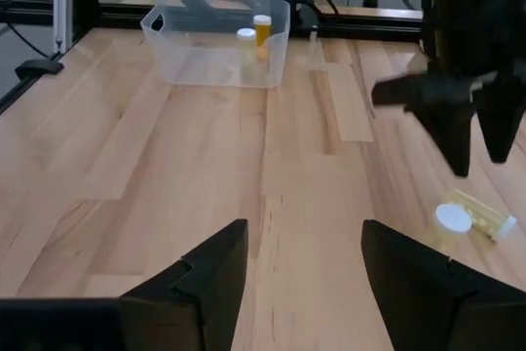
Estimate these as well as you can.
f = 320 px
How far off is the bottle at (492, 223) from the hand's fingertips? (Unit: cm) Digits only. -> 28.1
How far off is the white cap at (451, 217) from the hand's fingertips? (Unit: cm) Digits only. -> 17.2
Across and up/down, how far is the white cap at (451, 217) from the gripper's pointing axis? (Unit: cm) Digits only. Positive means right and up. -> [11.8, -5.5]
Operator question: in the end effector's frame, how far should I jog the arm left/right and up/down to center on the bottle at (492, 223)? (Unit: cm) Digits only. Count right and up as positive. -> [19.8, -9.4]
